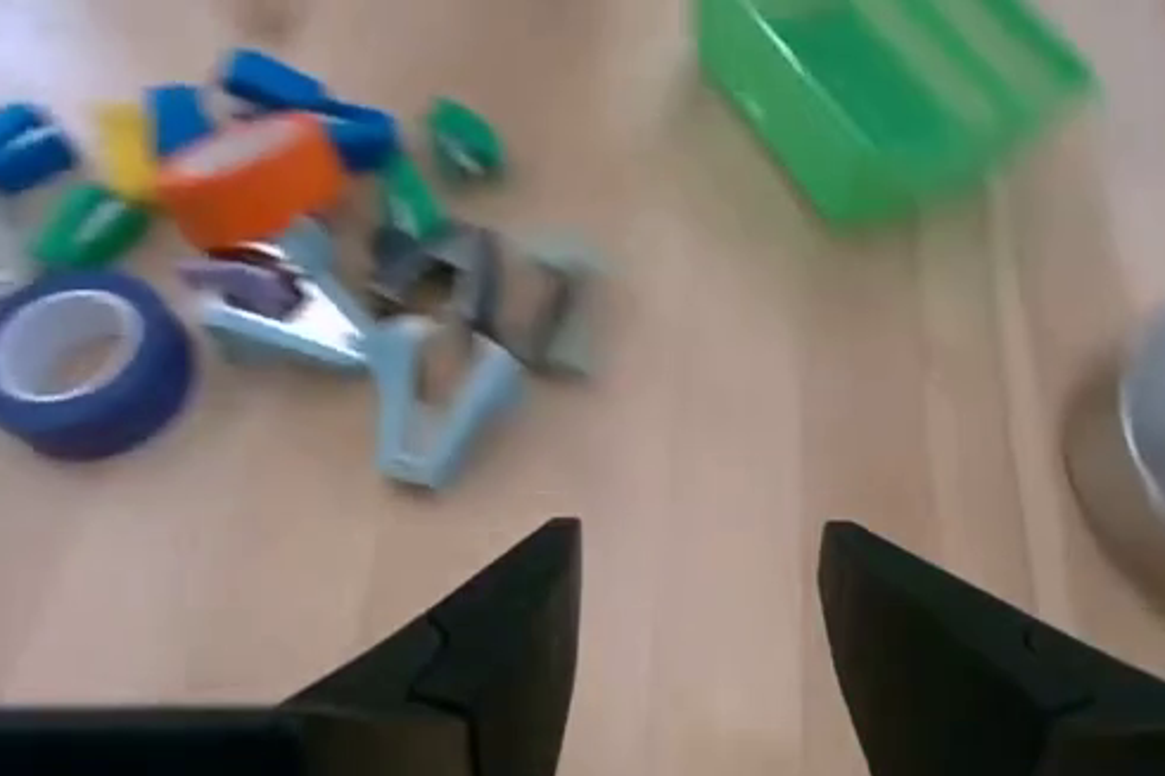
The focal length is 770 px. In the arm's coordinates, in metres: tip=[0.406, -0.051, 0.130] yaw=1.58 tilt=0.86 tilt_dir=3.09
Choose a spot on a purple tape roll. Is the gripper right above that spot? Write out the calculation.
Purple tape roll: pixel (79, 357)
Spot straight below the gripper: (640, 714)
Gap right in the picture ≈ -0.195 m
Gap up in the picture ≈ 0.113 m
Picture right, in the arm's axes = (cos(yaw), sin(yaw)) = (cos(1.58), sin(1.58)) = (-0.009, 1.000)
Picture up, in the arm's axes = (-sin(yaw), cos(yaw)) = (-1.000, -0.009)
Move = gap right × picture right + gap up × picture up = -0.195 × (-0.009, 1.000) + 0.113 × (-1.000, -0.009) = (-0.111, -0.196) m
New position = tip + move = (0.406, -0.051) + (-0.111, -0.196) = (0.295, -0.247) m
Distance to move = √((-0.111)² + (-0.196)²) = 0.225 m
Lined up (within 0.02 m)? 0.225 ≥ 0.02, so no
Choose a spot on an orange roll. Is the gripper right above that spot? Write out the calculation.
Orange roll: pixel (250, 176)
Spot straight below the gripper: (640, 714)
Gap right in the picture ≈ -0.136 m
Gap up in the picture ≈ 0.162 m
Picture right, in the arm's axes = (cos(yaw), sin(yaw)) = (cos(1.58), sin(1.58)) = (-0.009, 1.000)
Picture up, in the arm's axes = (-sin(yaw), cos(yaw)) = (-1.000, -0.009)
Move = gap right × picture right + gap up × picture up = -0.136 × (-0.009, 1.000) + 0.162 × (-1.000, -0.009) = (-0.161, -0.137) m
New position = tip + move = (0.406, -0.051) + (-0.161, -0.137) = (0.245, -0.188) m
Distance to move = √((-0.161)² + (-0.137)²) = 0.211 m
Lined up (within 0.02 m)? 0.211 ≥ 0.02, so no
